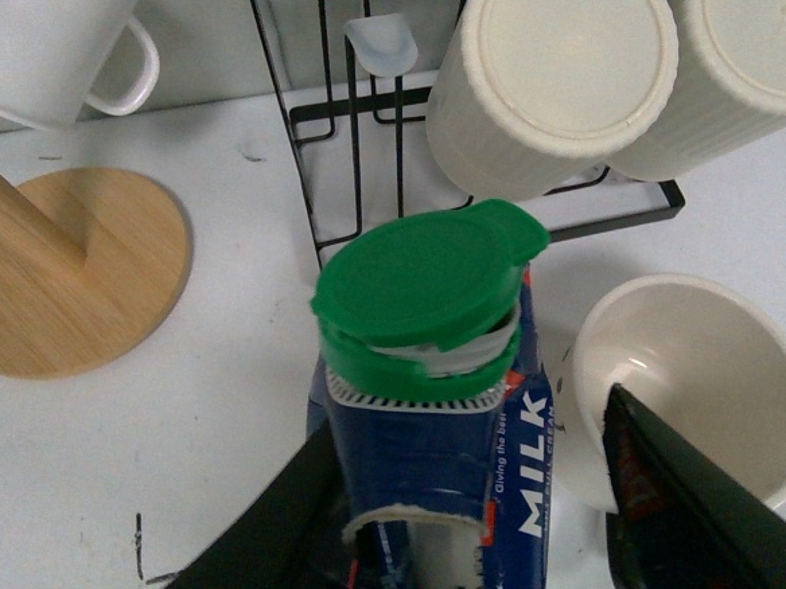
How far are you from the green cap at pixel (423,280)? Measure from the fingertips. Answer: roughly 3.7 centimetres
Please report the distance between the fingertips and the small white mug at pixel (61,24). Answer: roughly 19.9 centimetres
